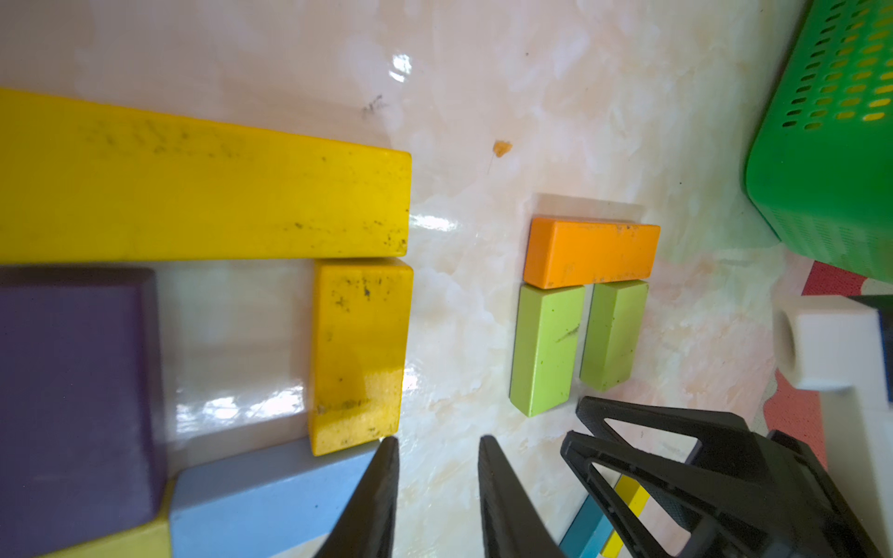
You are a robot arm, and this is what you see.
I'm aiming for the long yellow block at 203,194: left or right from here?
[1] right
[2] left

2

The short yellow block at 358,358: lateral and vertical shift needed to align the TCP?
[1] left 1 inch, down 1 inch
[2] left 1 inch, up 1 inch
[3] right 1 inch, down 1 inch
[4] right 1 inch, up 1 inch

2

How far past the fingertips, in the pointing direction, is the orange block at 590,251?
[1] 5 inches
[2] 9 inches
[3] 3 inches

3

How far do the fingertips need to slide left or right to match up with the light blue block at 261,497?
[1] right 2 inches
[2] left 2 inches

2

Hey, is the purple block at 73,377 within 5.4 inches of your fingertips right now?
[1] Yes
[2] No

1

In image terms, is the orange block at 590,251 left of the end effector?
[1] Yes
[2] No

2

